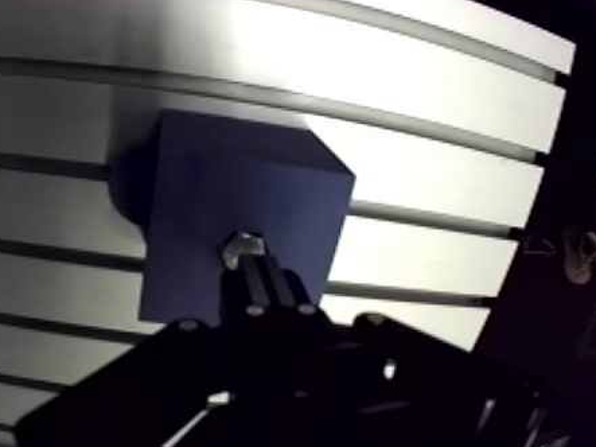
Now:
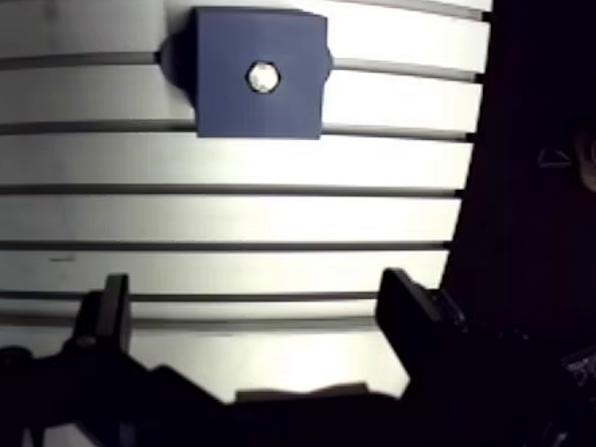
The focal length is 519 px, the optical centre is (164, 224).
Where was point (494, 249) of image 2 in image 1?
hidden
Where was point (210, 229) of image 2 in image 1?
hidden
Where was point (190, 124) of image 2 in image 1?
[138, 262]
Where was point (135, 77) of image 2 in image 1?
[72, 193]
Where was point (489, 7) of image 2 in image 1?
[547, 146]
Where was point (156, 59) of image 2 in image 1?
[103, 175]
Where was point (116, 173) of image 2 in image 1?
[36, 305]
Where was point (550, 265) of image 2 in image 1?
[520, 354]
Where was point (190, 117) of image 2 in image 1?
[139, 255]
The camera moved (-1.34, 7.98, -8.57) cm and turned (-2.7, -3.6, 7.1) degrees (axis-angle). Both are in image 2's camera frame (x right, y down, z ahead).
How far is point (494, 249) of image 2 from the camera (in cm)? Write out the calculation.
In image 1: hidden, so can't triangulate
Estimated depth ≈ 149.1 cm
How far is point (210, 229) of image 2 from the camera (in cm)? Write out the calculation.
In image 1: hidden, so can't triangulate
Estimated depth ≈ 40.5 cm
